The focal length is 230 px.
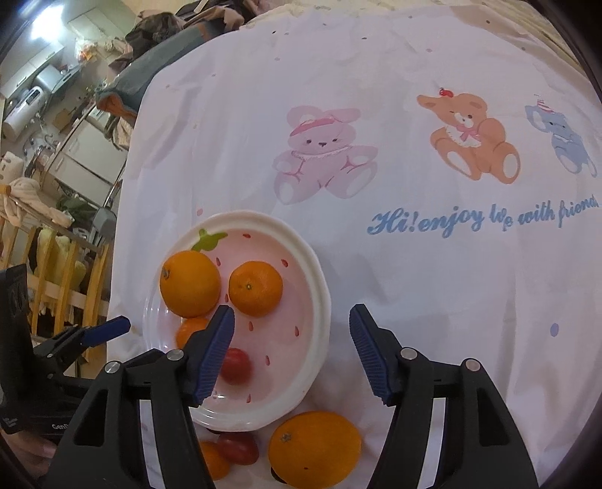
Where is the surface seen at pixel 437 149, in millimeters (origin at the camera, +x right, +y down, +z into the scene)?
(134, -92, 168)

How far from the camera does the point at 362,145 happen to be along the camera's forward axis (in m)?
0.20

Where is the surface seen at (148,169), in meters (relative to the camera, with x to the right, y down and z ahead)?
(-0.228, -0.129, 0.304)

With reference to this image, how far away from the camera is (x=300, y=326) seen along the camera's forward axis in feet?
0.56

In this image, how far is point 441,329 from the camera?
125mm

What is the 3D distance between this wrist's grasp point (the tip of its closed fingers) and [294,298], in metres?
0.05

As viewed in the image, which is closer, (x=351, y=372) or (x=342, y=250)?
(x=351, y=372)

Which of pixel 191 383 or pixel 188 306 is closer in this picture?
pixel 191 383

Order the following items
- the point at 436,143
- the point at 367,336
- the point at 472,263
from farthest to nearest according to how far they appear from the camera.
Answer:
1. the point at 436,143
2. the point at 472,263
3. the point at 367,336

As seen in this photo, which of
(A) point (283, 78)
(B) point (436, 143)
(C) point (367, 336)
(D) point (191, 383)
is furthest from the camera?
(A) point (283, 78)

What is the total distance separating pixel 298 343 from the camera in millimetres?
168

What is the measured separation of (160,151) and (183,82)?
180mm

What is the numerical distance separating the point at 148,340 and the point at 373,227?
0.24 metres

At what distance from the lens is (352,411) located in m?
0.13

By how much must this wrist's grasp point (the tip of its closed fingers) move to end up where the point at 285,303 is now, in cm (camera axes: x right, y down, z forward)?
(-0.6, 0.7, 5.7)

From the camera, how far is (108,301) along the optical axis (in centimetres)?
109.5

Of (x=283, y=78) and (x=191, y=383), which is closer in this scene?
(x=191, y=383)

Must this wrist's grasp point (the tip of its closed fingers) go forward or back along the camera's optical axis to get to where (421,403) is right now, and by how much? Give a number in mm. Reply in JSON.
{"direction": "back", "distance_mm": 79}

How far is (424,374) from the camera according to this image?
6.2 centimetres

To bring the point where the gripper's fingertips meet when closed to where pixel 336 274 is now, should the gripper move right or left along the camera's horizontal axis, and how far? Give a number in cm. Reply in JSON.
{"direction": "right", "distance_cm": 3.3}

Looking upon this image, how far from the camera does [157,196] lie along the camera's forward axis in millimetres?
290

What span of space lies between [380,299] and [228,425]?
0.15 metres

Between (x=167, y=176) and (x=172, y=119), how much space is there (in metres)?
0.13

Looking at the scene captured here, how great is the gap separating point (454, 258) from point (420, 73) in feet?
0.84

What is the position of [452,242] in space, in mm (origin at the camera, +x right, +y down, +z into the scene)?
(117, -6, 141)

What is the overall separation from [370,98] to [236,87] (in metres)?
0.25

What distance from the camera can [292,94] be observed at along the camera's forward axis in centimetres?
27.5
